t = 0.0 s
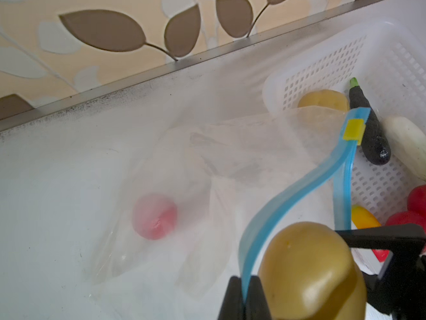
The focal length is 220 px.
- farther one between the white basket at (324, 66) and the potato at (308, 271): The white basket
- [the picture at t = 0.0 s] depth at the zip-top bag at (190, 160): 15 inches
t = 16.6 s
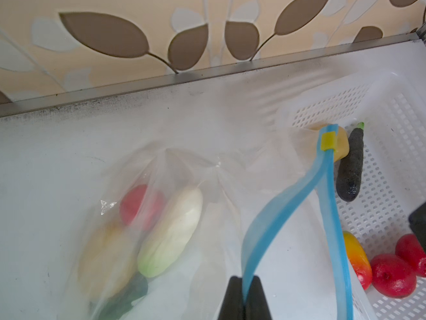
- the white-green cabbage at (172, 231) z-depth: 12 inches
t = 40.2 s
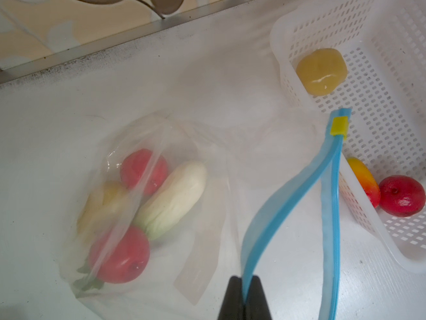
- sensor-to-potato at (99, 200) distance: 13 inches
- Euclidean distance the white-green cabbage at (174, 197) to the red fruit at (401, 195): 13 inches
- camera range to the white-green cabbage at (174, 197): 12 inches
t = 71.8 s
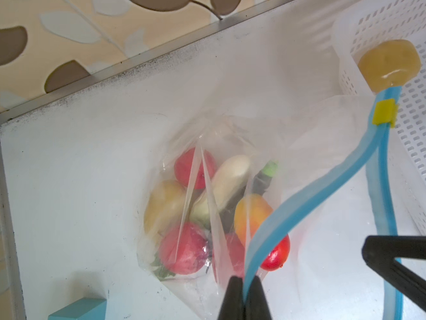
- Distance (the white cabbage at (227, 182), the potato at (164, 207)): 4 inches
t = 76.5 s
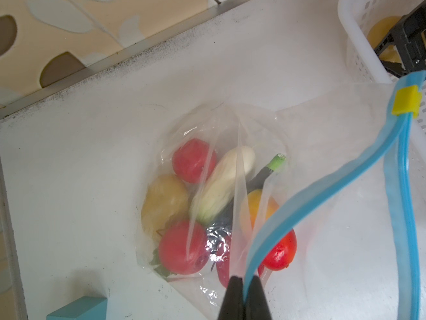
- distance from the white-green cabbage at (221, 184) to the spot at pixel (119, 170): 8 inches
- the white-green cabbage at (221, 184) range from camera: 11 inches
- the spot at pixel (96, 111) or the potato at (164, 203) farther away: The spot at pixel (96, 111)
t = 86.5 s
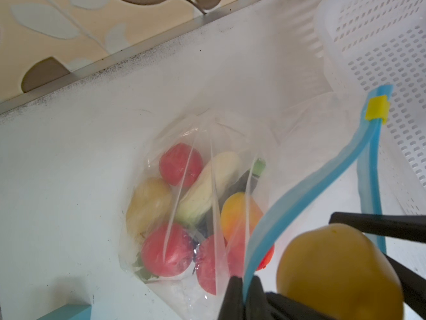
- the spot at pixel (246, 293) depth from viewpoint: 3 inches
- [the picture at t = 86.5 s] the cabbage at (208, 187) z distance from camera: 12 inches
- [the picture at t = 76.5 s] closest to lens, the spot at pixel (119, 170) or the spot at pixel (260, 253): The spot at pixel (260, 253)
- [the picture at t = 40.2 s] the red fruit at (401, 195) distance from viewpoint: 11 inches
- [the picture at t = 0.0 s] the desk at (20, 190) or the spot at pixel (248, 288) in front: The spot at pixel (248, 288)
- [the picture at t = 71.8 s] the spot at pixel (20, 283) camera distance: 16 inches
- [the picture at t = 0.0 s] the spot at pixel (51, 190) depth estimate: 16 inches
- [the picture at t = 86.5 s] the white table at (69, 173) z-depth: 16 inches
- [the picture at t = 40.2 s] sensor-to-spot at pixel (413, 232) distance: 10 inches
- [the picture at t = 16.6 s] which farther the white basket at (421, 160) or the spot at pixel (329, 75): The spot at pixel (329, 75)
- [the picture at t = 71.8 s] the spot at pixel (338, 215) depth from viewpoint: 12 inches
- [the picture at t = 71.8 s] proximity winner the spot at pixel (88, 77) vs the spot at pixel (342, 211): The spot at pixel (342, 211)
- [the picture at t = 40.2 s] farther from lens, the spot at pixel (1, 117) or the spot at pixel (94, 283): The spot at pixel (1, 117)
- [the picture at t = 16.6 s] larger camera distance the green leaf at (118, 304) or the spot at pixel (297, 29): The spot at pixel (297, 29)
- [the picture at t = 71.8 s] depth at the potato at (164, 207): 13 inches
